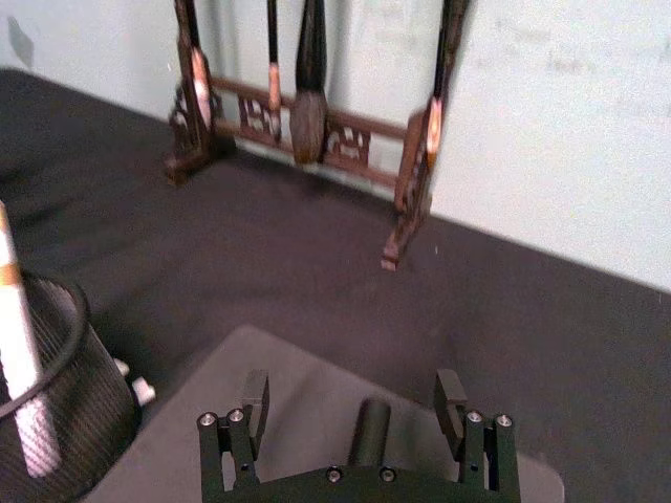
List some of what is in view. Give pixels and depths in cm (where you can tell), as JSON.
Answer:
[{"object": "black marker", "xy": [367, 428], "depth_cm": 23.6}, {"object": "white marker", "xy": [17, 346]}, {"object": "pen holder", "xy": [57, 405], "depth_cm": 17.7}]

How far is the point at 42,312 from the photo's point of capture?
0.738ft

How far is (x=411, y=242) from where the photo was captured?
0.39 m

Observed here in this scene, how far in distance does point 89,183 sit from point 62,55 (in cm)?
30.6

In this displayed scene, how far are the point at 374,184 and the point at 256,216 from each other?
13.1cm

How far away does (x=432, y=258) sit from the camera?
0.37 metres

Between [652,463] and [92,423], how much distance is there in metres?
0.31

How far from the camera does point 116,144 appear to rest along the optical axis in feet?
1.66

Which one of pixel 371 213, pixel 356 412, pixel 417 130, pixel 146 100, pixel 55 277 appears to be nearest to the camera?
pixel 55 277

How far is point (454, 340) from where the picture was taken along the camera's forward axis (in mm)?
305

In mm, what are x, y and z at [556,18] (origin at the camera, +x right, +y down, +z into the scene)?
(155, -163, 285)

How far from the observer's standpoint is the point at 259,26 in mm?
409

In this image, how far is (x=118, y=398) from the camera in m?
0.22

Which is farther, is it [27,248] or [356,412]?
[27,248]

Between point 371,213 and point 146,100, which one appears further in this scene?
point 146,100

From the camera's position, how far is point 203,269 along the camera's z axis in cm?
35.1

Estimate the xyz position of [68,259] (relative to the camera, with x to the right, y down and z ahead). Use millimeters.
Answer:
(-228, 7, 353)

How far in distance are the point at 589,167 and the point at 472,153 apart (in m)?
0.09
